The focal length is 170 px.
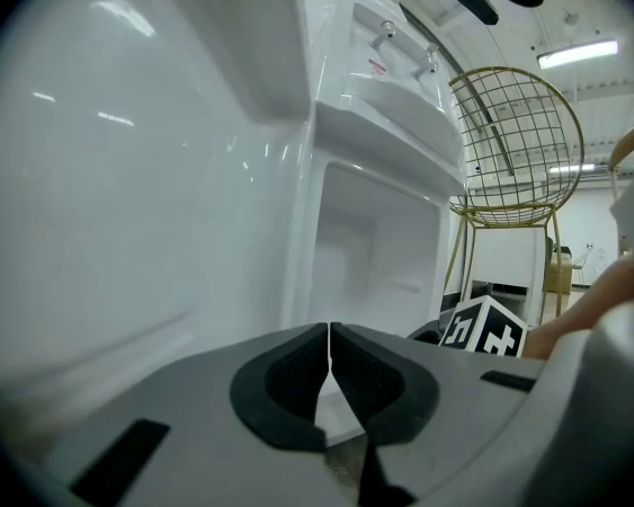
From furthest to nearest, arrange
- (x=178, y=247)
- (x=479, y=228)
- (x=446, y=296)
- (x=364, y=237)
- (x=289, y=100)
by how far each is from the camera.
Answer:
(x=446, y=296)
(x=479, y=228)
(x=364, y=237)
(x=289, y=100)
(x=178, y=247)

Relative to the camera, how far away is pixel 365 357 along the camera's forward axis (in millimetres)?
72

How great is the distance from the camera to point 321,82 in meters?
0.116

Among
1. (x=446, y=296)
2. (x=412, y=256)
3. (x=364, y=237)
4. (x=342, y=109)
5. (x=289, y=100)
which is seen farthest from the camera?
(x=446, y=296)

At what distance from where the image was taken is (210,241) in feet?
0.267

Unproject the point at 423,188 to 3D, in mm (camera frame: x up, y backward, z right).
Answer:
(100, -227, 168)

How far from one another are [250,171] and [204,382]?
0.374 ft

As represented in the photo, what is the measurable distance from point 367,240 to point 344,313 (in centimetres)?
17.9

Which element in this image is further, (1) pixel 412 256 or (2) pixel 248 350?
(1) pixel 412 256

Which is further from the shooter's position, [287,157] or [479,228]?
[479,228]

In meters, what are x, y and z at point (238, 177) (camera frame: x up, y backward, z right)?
(0.046, -0.094, -0.049)

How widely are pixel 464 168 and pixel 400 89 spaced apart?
0.193m

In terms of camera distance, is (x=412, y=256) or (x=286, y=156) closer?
(x=286, y=156)

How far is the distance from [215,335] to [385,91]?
25.2 cm

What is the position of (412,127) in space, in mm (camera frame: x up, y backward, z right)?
(144, -149, 110)

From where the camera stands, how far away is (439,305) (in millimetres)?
265

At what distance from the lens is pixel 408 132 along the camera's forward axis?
152 mm

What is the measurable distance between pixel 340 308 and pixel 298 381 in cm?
31.4

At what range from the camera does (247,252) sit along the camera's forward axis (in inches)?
4.30

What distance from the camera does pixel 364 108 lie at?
12.9cm

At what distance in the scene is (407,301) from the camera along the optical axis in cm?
31.0

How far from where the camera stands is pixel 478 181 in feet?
2.673

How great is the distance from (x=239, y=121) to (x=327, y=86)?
0.104m
